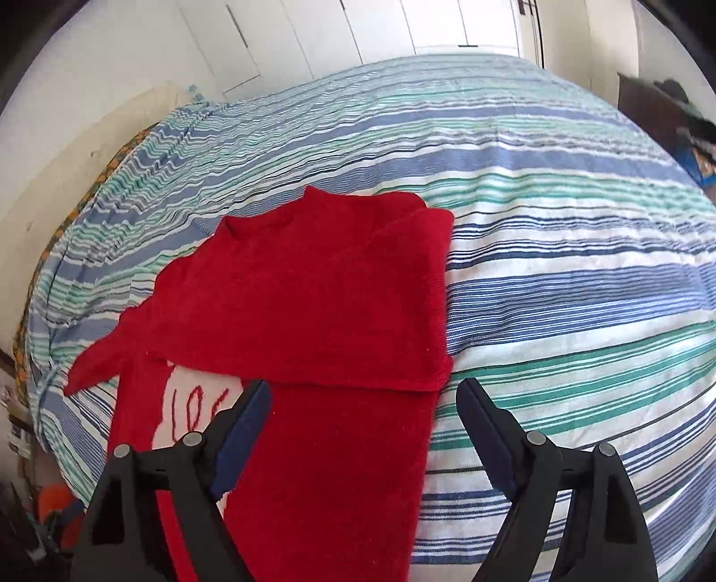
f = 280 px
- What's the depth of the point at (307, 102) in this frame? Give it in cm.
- Approx. 70.7 centimetres.
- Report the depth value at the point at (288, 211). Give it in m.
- Approx. 0.299 metres.
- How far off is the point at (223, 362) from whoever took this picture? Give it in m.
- Approx. 0.202 metres.
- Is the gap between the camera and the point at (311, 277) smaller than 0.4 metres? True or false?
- True.
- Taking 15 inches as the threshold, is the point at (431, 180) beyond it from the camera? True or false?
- False.
